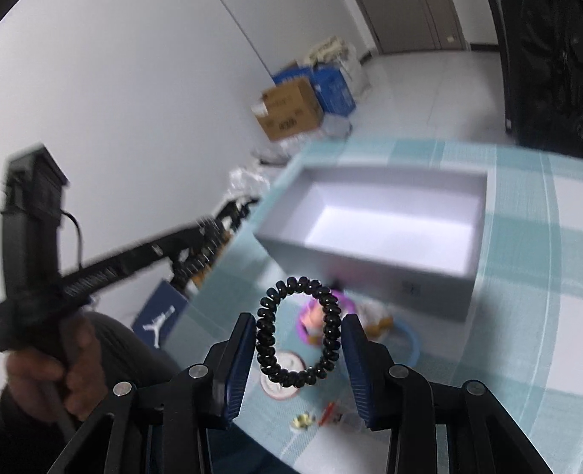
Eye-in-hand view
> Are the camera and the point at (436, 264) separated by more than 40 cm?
No.
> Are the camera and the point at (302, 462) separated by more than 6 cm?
Yes.
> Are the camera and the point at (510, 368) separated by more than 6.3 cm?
Yes.
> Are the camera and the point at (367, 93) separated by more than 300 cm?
No.
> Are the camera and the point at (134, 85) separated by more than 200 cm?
No.
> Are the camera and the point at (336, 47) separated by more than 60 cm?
Yes.
